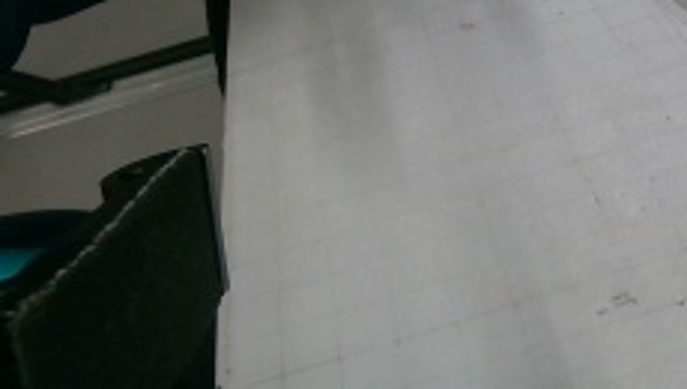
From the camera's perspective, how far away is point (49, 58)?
69.28 inches

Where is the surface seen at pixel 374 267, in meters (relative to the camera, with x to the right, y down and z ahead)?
(0.015, 0.031, 0.284)

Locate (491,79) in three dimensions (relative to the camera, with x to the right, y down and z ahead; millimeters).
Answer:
(77, -60, 329)

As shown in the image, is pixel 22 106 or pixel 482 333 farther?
pixel 22 106

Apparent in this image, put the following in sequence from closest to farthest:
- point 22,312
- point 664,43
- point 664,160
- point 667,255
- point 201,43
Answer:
1. point 22,312
2. point 667,255
3. point 664,160
4. point 664,43
5. point 201,43

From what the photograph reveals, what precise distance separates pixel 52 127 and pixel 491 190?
145.9cm

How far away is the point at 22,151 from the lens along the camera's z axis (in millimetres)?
1545

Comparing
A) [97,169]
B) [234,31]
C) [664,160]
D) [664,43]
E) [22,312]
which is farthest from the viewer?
[97,169]

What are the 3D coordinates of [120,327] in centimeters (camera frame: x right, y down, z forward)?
(-2.3, 1.4, 7.4)

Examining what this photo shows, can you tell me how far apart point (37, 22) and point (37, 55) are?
1.491m

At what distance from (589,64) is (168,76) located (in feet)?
4.415

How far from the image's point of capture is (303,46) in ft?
1.310

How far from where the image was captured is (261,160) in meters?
0.349

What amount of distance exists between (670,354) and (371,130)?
17.9 centimetres

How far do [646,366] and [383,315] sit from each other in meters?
0.103

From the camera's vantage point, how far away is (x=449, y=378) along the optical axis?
243mm

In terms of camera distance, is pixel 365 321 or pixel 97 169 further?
pixel 97 169

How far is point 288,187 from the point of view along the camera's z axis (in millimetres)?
331

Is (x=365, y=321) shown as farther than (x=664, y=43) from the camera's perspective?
No

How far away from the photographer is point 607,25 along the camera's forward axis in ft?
1.068

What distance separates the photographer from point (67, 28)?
1.828 m

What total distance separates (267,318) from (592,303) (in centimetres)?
13.5

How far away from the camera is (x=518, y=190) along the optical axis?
0.282 metres
